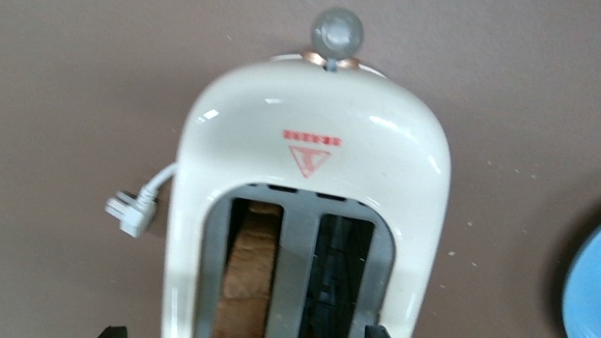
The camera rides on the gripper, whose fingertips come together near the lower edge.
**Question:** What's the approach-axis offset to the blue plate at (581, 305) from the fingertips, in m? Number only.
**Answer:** 0.160

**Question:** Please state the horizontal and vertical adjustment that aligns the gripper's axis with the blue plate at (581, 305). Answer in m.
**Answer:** 0.265 to the right / 0.053 down

